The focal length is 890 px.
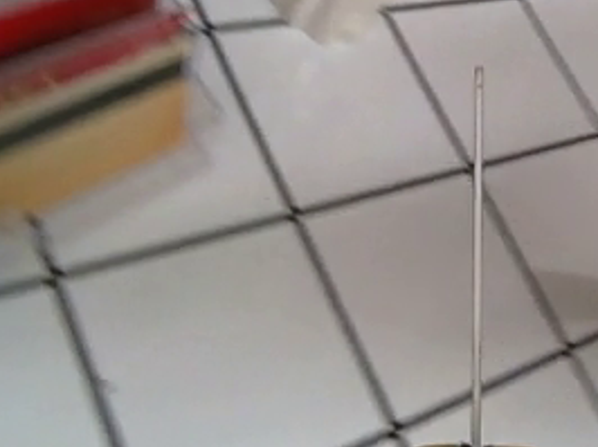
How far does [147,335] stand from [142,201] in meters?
0.056

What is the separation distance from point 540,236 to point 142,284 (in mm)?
193

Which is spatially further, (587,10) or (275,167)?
(587,10)

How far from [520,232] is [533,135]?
0.063 m

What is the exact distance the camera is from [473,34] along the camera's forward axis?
0.480m

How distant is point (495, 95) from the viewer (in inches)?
18.29

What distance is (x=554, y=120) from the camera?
47.0 cm

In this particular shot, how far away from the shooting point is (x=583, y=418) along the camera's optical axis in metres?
0.388

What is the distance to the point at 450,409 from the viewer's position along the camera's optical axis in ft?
1.210

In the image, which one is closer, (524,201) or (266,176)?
(266,176)

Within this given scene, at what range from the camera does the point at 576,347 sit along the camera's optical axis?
404 millimetres

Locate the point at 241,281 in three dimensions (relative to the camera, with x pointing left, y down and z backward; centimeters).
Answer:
(2.1, 2.3, -36.6)

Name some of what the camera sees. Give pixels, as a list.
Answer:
- credit card (475, 254)

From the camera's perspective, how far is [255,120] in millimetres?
405

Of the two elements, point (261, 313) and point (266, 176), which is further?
point (266, 176)

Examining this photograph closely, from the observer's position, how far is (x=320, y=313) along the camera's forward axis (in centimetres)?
37.1

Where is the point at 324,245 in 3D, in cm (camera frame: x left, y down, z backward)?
(-1.2, 0.9, -38.6)

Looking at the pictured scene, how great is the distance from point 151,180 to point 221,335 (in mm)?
70
